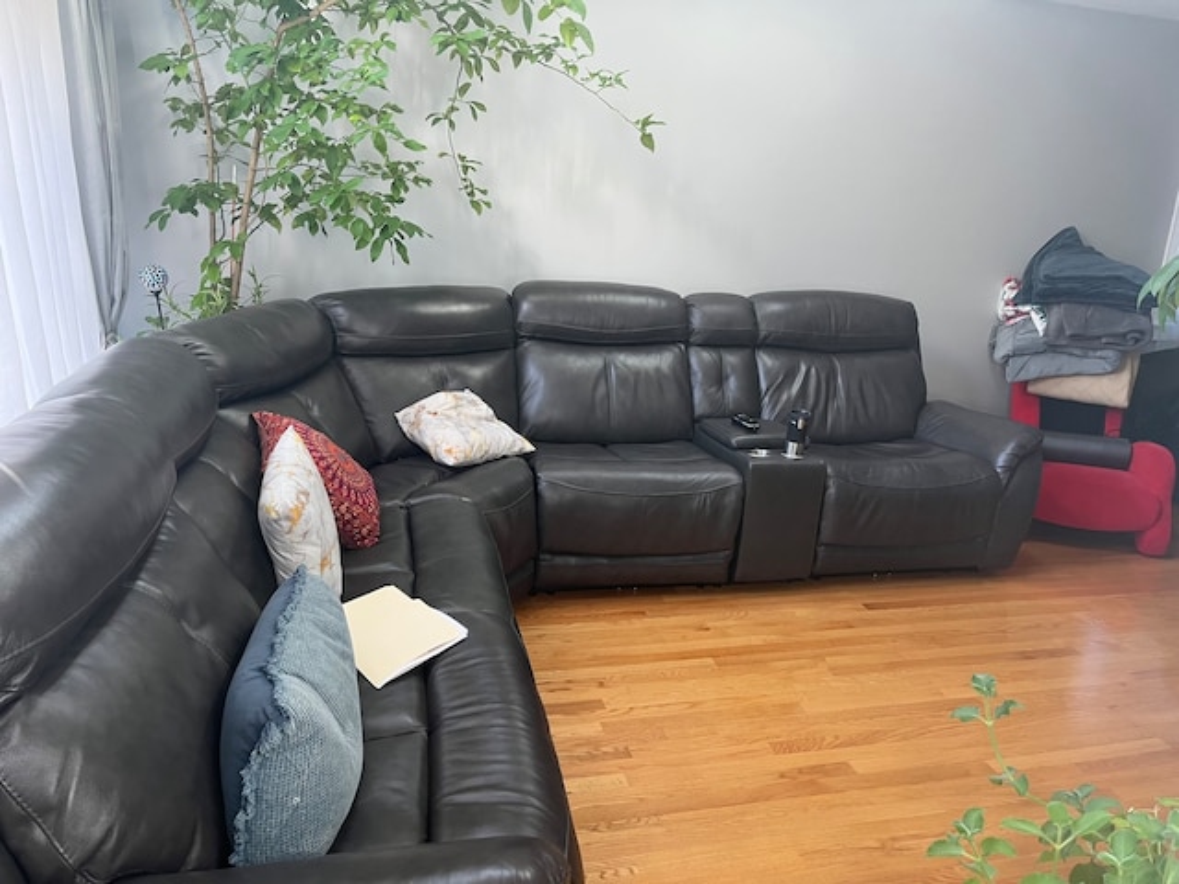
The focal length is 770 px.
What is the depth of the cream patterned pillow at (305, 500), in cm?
169.2
